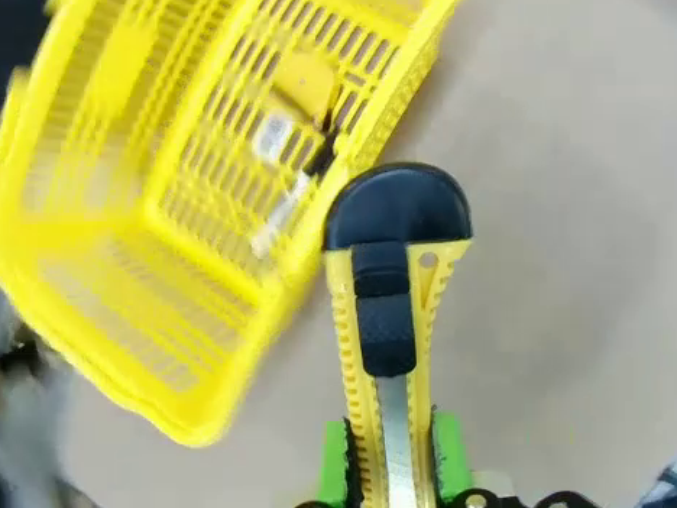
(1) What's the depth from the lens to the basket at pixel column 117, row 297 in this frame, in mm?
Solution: 401 mm, roughly.
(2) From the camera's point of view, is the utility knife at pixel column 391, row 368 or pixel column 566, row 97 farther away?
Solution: Pixel column 566, row 97 is farther.
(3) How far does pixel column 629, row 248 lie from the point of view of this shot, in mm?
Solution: Somewhere near 394 mm.
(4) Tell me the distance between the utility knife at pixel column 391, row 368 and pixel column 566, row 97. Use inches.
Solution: Straight line: 14.2 in.
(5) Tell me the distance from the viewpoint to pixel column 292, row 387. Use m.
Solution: Close to 0.502 m.
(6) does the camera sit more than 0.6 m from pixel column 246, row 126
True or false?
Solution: false
